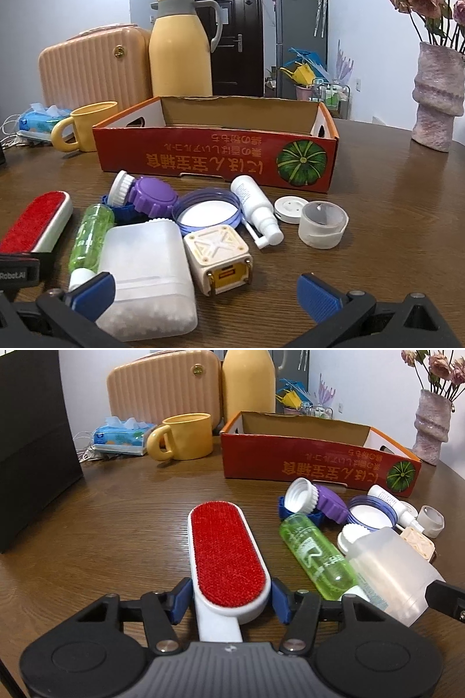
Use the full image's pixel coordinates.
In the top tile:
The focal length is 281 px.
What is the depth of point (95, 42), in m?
0.519
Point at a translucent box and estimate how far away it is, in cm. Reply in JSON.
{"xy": [146, 276], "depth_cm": 16.6}
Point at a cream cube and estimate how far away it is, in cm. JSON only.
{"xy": [217, 261], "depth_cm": 18.8}
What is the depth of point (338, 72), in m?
1.994
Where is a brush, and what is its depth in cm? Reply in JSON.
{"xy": [37, 223], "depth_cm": 24.2}
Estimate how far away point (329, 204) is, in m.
0.255
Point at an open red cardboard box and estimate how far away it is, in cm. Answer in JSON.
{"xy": [214, 156], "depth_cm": 33.4}
